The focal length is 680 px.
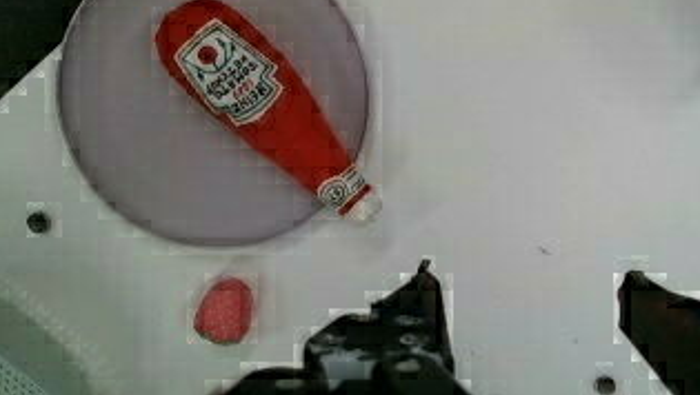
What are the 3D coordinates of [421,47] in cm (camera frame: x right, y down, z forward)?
(5.5, -11.7, 53.0)

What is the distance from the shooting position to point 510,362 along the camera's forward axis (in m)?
0.535

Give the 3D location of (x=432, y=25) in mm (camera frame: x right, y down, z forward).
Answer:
(64, -135, 529)

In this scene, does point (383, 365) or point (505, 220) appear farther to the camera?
point (505, 220)

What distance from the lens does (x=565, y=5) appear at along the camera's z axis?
523mm

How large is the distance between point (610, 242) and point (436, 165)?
0.490 feet

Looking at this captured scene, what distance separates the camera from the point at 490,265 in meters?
0.534

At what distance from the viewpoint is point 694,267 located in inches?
20.60

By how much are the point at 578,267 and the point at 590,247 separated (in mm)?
18

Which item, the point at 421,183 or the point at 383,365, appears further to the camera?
the point at 421,183

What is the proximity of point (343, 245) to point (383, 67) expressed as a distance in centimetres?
14.3

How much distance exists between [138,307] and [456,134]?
11.13 inches

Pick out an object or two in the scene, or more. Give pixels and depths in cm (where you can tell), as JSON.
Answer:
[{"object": "pale lilac plate", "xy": [130, 185]}, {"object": "white table", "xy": [587, 118], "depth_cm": 52.6}, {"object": "ketchup", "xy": [254, 103]}]

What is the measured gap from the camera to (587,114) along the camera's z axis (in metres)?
0.526

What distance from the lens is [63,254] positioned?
559 mm

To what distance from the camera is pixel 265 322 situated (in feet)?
1.798

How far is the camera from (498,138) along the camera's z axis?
0.530m
